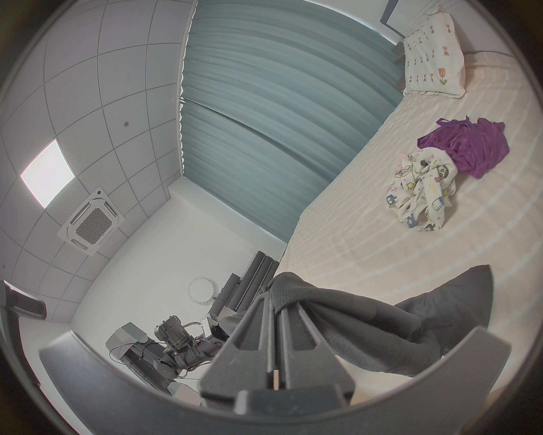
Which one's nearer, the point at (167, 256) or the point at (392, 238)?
The point at (392, 238)
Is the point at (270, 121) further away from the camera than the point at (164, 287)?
Nope
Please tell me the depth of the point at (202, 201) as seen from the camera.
2.92 m
